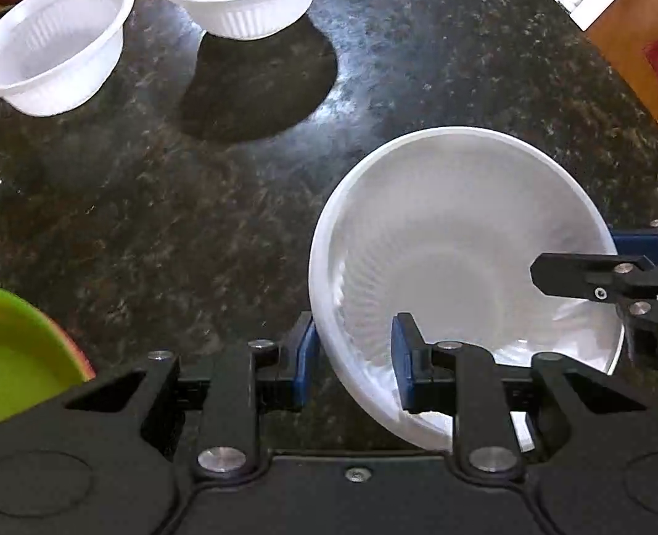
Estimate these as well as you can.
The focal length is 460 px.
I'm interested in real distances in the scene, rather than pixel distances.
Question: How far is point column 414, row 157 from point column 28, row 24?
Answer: 31.4 centimeters

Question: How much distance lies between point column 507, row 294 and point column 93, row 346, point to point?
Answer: 20.5 centimeters

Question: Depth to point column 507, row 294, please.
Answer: 19.6 centimeters

